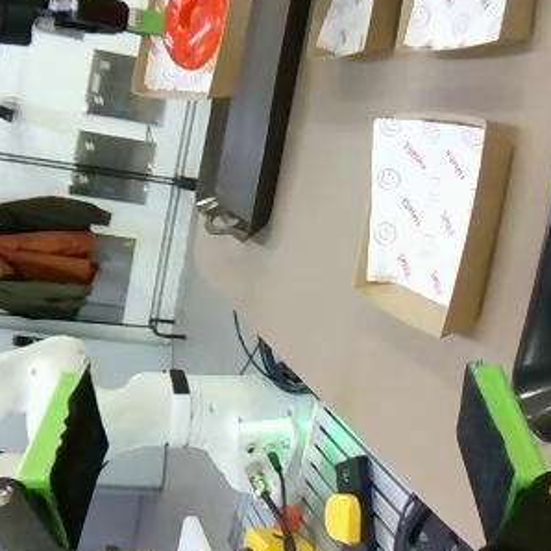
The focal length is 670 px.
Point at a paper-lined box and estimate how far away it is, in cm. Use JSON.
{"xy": [437, 165], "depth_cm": 48.2}
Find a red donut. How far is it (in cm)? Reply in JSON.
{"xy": [198, 4], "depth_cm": 56.1}
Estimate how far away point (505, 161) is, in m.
0.424
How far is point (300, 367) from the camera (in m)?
0.675
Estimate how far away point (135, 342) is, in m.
4.315
